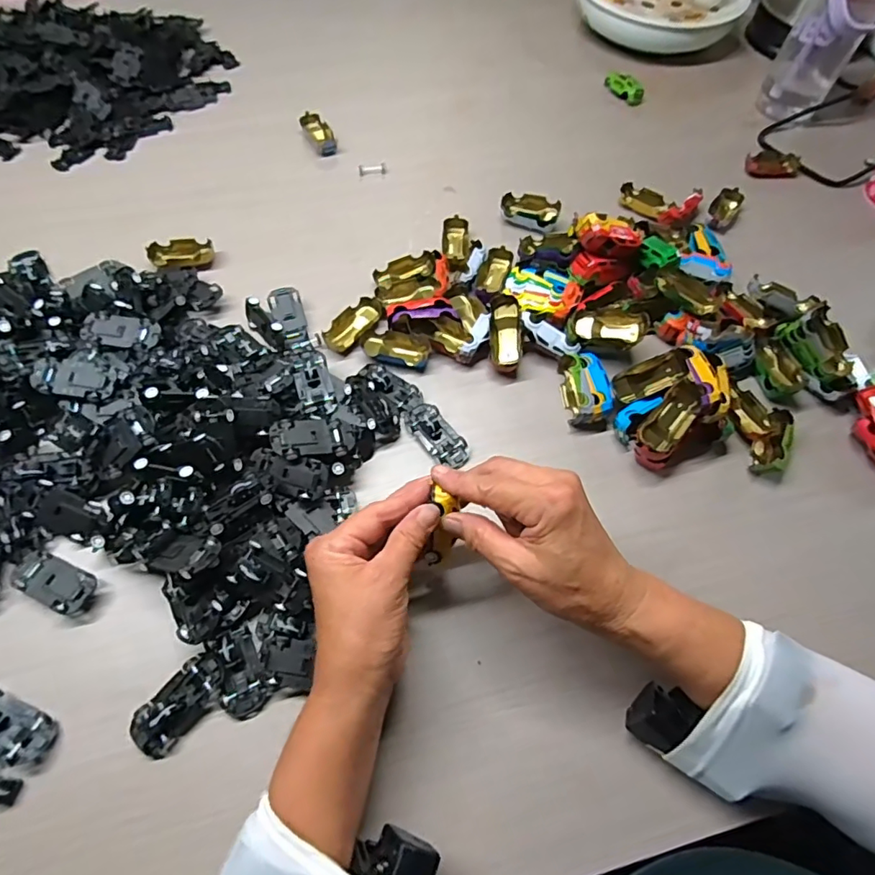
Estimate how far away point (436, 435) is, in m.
0.44
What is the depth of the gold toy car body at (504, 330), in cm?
48.9
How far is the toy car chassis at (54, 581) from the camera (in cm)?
37.6
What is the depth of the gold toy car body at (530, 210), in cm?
57.6
